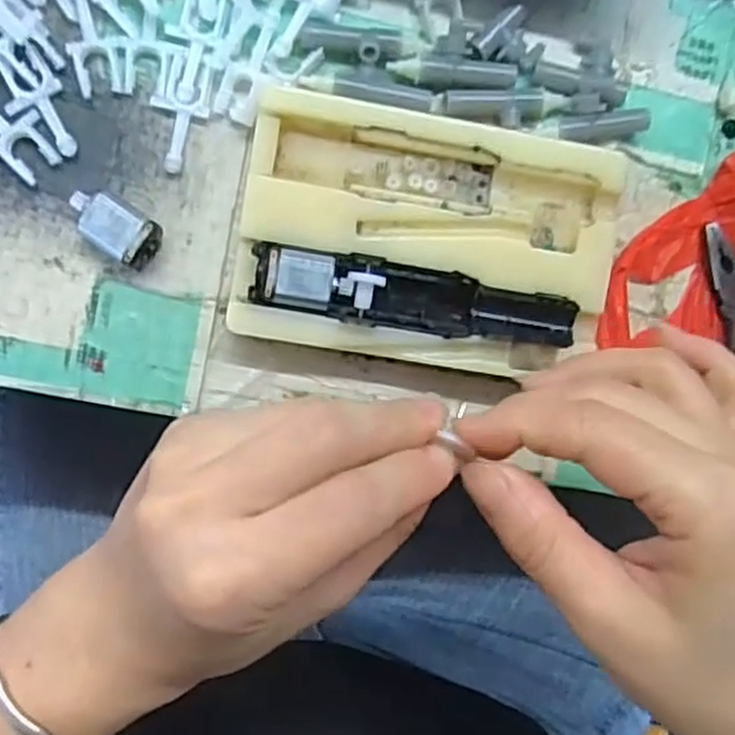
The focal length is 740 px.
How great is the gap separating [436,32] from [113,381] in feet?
0.59

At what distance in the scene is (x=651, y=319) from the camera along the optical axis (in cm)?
30.4

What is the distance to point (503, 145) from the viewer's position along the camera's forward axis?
0.27m

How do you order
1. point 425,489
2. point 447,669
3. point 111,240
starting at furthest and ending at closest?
point 447,669 → point 111,240 → point 425,489

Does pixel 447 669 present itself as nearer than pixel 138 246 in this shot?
No

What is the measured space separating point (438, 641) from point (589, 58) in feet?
0.99

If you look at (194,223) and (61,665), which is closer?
(61,665)

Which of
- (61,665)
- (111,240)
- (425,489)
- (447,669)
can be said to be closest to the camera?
(425,489)

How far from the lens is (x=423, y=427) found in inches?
8.03

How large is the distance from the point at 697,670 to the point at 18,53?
0.29m

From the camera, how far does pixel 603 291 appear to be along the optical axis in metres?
0.28

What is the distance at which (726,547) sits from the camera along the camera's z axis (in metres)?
0.17

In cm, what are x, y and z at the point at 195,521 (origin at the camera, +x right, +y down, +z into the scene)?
(-4.0, 3.6, 17.5)

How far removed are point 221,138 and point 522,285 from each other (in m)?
0.13

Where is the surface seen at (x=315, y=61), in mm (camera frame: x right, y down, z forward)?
(-19, -114, 277)

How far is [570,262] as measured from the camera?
277 millimetres

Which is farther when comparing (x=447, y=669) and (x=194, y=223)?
(x=447, y=669)

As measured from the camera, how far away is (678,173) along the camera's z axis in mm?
301

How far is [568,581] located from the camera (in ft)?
0.62

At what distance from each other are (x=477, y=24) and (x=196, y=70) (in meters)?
0.11

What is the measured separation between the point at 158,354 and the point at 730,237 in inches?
9.18

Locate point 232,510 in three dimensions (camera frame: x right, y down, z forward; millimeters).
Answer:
(-32, 34, 177)

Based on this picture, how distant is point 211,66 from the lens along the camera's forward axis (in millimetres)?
272
